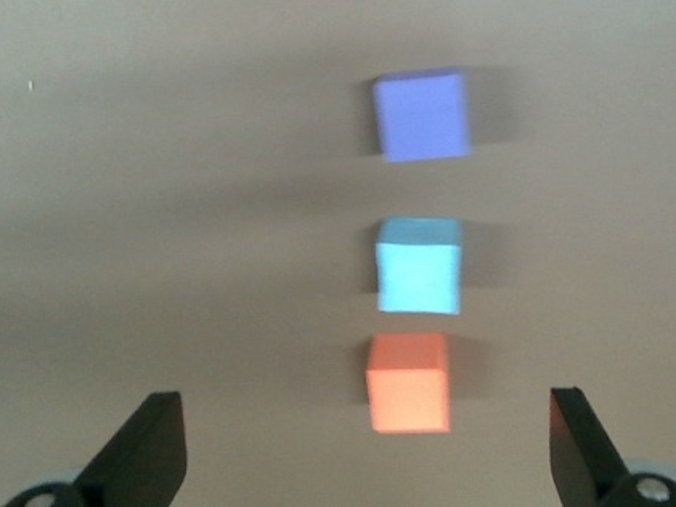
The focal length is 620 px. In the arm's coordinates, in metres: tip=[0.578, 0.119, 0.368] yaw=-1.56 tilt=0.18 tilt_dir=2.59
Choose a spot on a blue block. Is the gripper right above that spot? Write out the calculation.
Blue block: at (421, 267)
Going straight down, the gripper lands at: (430, 143)
Offset right in the image ≈ -0.008 m
Offset up in the image ≈ -0.106 m
Image right, in the arm's axes = (cos(yaw), sin(yaw)) = (cos(-1.56), sin(-1.56)) = (0.011, -1.000)
Image up, in the arm's axes = (-sin(yaw), cos(yaw)) = (1.000, 0.011)
Move = offset right × image right + offset up × image up = -0.008 × (0.011, -1.000) + (-0.106) × (1.000, 0.011) = (-0.106, 0.007) m
New position = tip + move = (0.578, 0.119) + (-0.106, 0.007) = (0.472, 0.126) m
Length of the move = √((-0.106)² + 0.007²) = 0.106 m
Lined up (within 0.02 m)? 0.106 ≥ 0.02, so no
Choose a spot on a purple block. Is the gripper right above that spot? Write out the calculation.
Purple block: at (421, 116)
Going straight down, the gripper lands at: (430, 143)
Offset right in the image ≈ -0.006 m
Offset up in the image ≈ 0.020 m
Image right, in the arm's axes = (cos(yaw), sin(yaw)) = (cos(-1.56), sin(-1.56)) = (0.011, -1.000)
Image up, in the arm's axes = (-sin(yaw), cos(yaw)) = (1.000, 0.011)
Move = offset right × image right + offset up × image up = -0.006 × (0.011, -1.000) + 0.020 × (1.000, 0.011) = (0.020, 0.006) m
New position = tip + move = (0.578, 0.119) + (0.020, 0.006) = (0.598, 0.125) m
Length of the move = √(0.020² + 0.006²) = 0.021 m
Lined up (within 0.02 m)? 0.021 ≥ 0.02, so no
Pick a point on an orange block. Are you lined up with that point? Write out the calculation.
Orange block: at (408, 384)
Going straight down, the gripper lands at: (430, 143)
Offset right in the image ≈ -0.020 m
Offset up in the image ≈ -0.212 m
Image right, in the arm's axes = (cos(yaw), sin(yaw)) = (cos(-1.56), sin(-1.56)) = (0.011, -1.000)
Image up, in the arm's axes = (-sin(yaw), cos(yaw)) = (1.000, 0.011)
Move = offset right × image right + offset up × image up = -0.020 × (0.011, -1.000) + (-0.212) × (1.000, 0.011) = (-0.212, 0.018) m
New position = tip + move = (0.578, 0.119) + (-0.212, 0.018) = (0.366, 0.137) m
Length of the move = √((-0.212)² + 0.018²) = 0.213 m
Lined up (within 0.02 m)? 0.213 ≥ 0.02, so no
